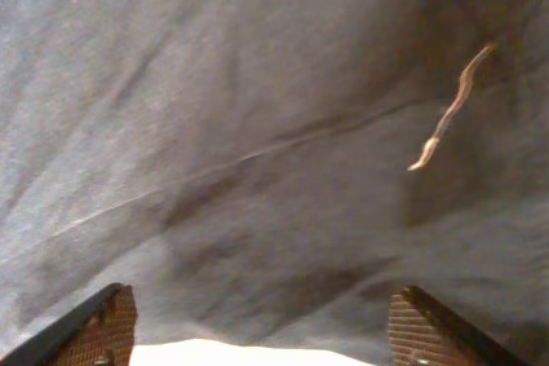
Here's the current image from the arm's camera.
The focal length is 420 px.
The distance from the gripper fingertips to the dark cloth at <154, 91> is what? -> about 6.3 cm
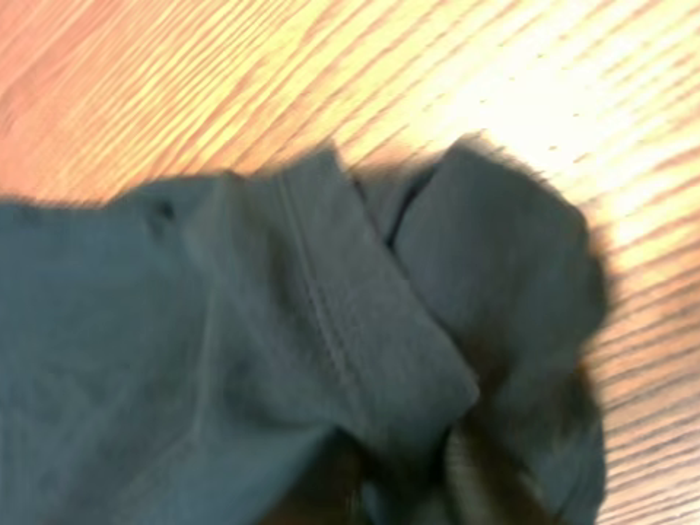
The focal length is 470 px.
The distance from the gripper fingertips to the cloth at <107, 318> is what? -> about 21.9 cm
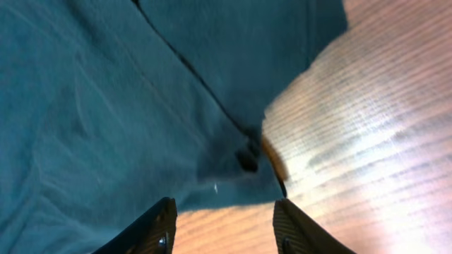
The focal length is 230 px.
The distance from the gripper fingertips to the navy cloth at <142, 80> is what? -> about 9.6 cm
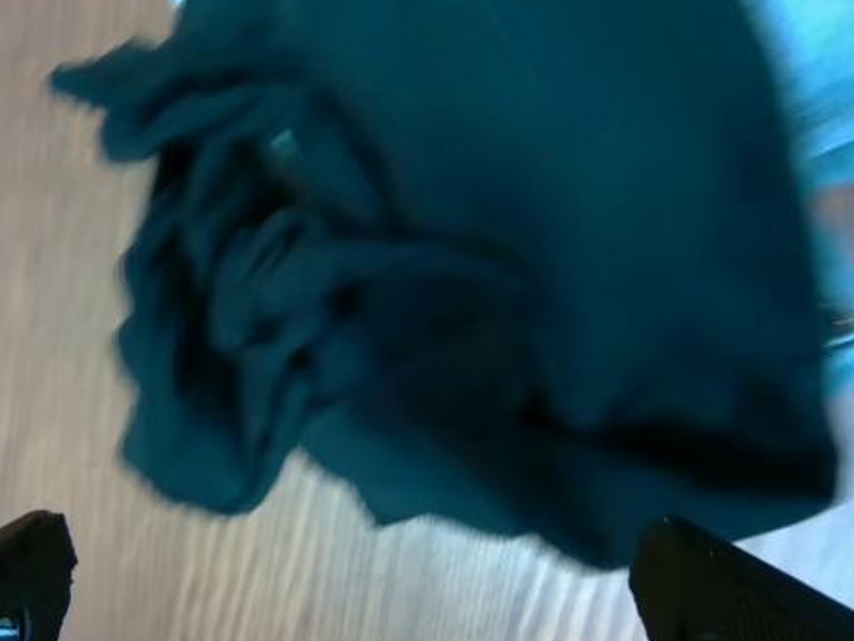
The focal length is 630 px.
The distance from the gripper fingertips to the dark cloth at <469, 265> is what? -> about 8.0 cm
